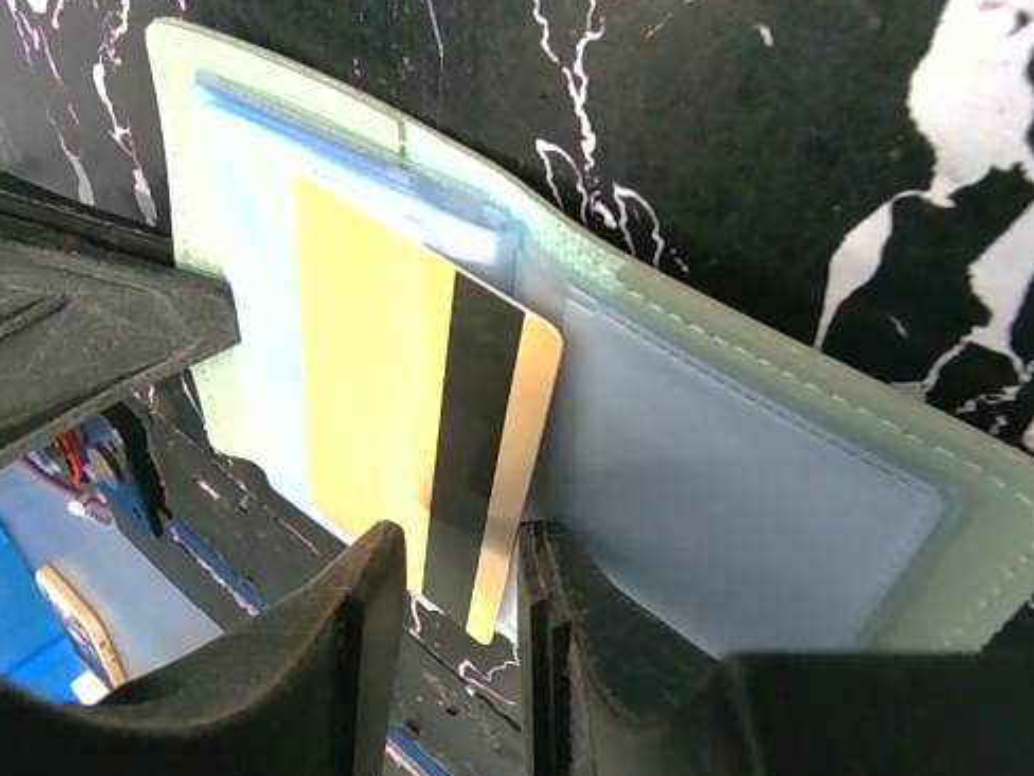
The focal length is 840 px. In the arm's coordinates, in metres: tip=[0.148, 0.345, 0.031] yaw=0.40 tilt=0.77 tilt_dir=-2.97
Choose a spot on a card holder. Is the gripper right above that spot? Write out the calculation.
Card holder: at (761, 490)
Where the gripper would land: (483, 517)
Gap right in the picture: about 0.046 m
Gap up in the picture: about 0.035 m
Picture right, in the arm's axes = (cos(yaw), sin(yaw)) = (cos(0.40), sin(0.40)) = (0.921, 0.389)
Picture up, in the arm's axes = (-sin(yaw), cos(yaw)) = (-0.389, 0.921)
Move = gap right * picture right + gap up * picture up = 0.046 * (0.921, 0.389) + 0.035 * (-0.389, 0.921) = (0.029, 0.050) m
Target = tip + move = (0.148, 0.345) + (0.029, 0.050) = (0.177, 0.395) m
Distance to move = sqrt(0.029^2 + 0.050^2) = 0.058 m
Lined up (within 0.02 m)? 0.058 >= 0.02, so no
